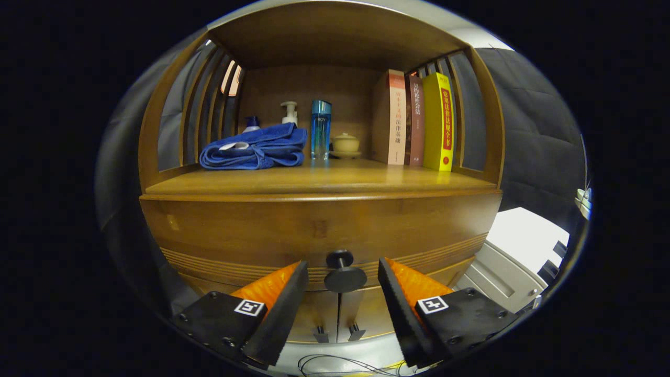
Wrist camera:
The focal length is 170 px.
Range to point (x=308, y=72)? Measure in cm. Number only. 38.7
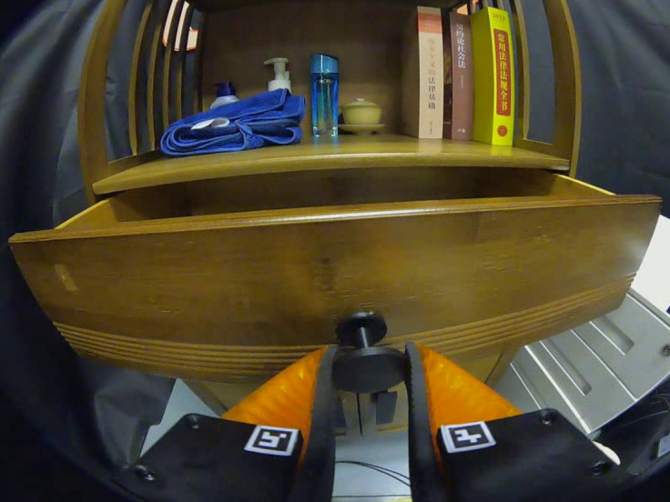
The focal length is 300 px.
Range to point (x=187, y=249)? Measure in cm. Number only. 12.6
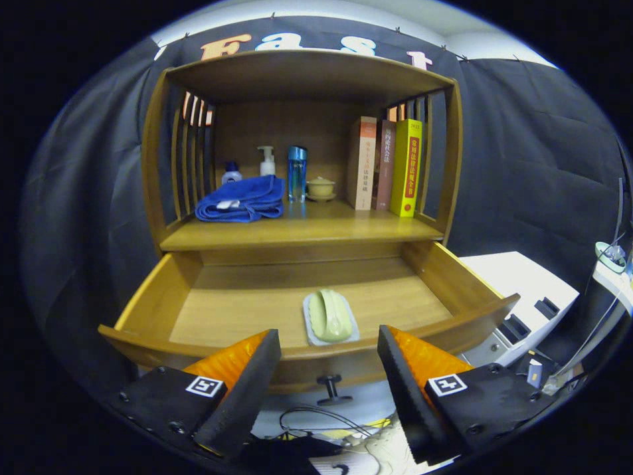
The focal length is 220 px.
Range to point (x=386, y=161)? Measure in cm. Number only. 50.8
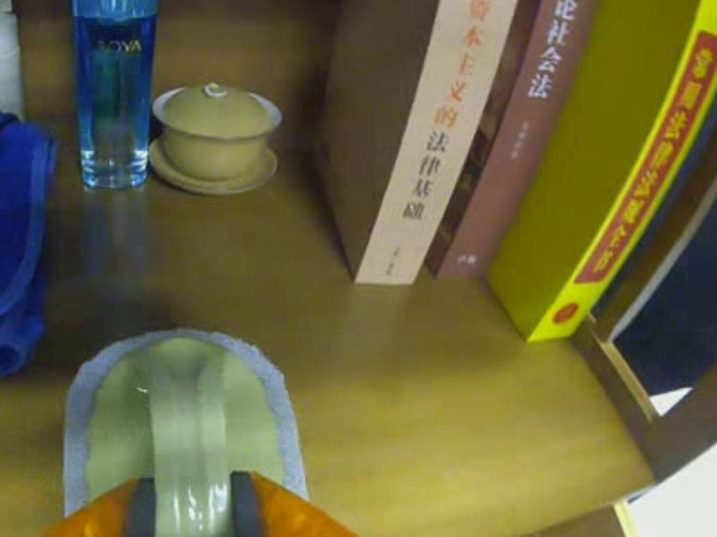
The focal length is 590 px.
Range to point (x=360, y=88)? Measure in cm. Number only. 36.2
